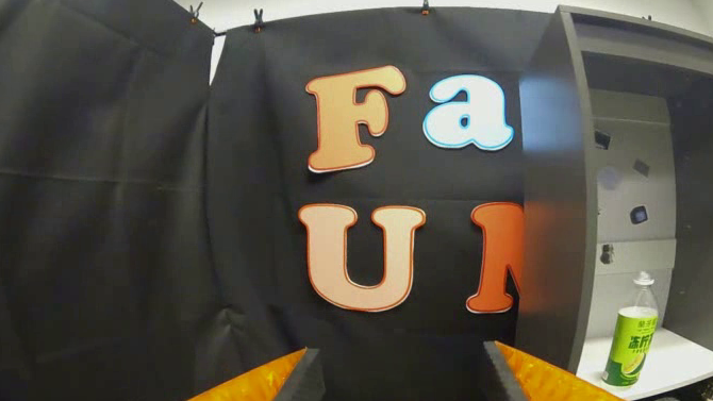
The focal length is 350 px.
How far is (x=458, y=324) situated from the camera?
0.78m

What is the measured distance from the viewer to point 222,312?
3.005 ft

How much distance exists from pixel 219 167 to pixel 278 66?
1.297ft

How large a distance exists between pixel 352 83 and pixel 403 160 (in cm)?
29.9

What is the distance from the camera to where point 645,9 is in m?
0.90

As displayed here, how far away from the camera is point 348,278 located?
2.897ft

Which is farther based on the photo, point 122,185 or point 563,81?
point 122,185

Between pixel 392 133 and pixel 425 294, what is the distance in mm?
483

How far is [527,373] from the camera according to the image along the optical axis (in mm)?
109

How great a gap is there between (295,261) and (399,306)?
0.32 metres

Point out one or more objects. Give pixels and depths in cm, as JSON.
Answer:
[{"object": "bottle", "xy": [632, 331], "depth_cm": 32.4}]

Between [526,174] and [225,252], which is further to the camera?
[225,252]

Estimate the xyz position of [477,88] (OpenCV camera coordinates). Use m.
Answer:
(0.320, -0.346, 0.833)

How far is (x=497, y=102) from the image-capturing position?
81.2 centimetres

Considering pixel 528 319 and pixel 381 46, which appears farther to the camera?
pixel 381 46

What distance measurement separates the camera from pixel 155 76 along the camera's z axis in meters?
0.74

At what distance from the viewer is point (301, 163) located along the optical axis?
3.082 ft

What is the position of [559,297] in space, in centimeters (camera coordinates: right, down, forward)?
(28.4, 16.1, 40.5)
